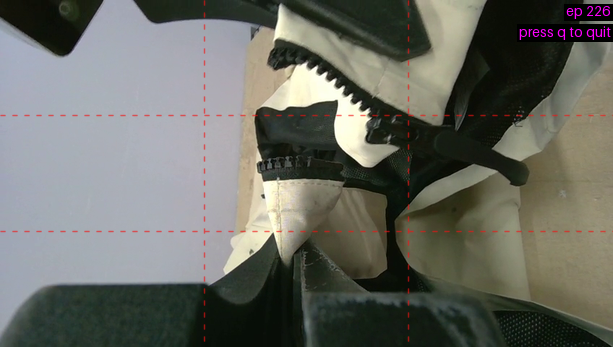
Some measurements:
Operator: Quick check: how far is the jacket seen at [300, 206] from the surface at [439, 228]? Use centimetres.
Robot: 22.8 centimeters.
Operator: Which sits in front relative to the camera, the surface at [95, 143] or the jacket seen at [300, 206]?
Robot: The jacket seen at [300, 206].
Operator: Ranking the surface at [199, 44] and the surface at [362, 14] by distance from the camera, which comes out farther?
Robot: The surface at [199, 44].
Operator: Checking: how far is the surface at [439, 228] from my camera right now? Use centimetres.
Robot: 29.8 centimeters.
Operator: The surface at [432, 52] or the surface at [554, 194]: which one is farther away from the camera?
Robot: The surface at [554, 194].
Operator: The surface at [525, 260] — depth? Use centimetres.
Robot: 24.7 centimeters.
